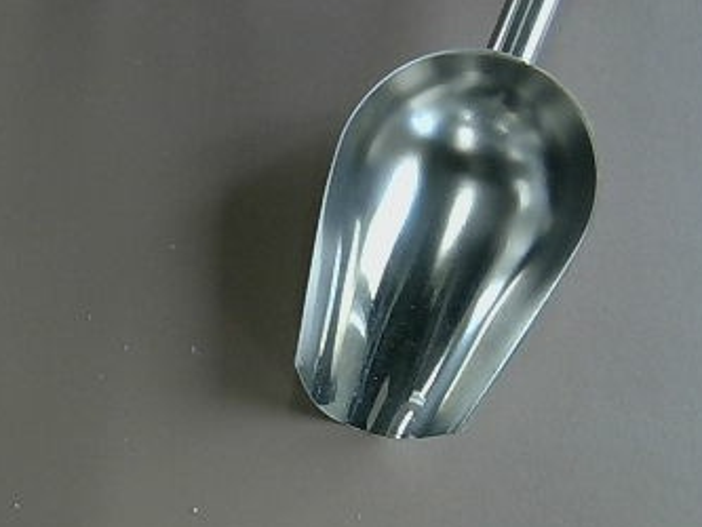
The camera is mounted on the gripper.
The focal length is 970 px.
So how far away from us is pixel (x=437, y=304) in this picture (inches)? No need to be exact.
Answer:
15 in.
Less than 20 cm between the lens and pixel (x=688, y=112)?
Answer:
No.
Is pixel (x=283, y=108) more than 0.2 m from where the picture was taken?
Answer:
Yes.
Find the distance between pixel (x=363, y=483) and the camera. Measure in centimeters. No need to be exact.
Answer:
39 cm.
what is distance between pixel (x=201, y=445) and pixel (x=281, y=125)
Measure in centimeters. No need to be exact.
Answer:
14 cm.
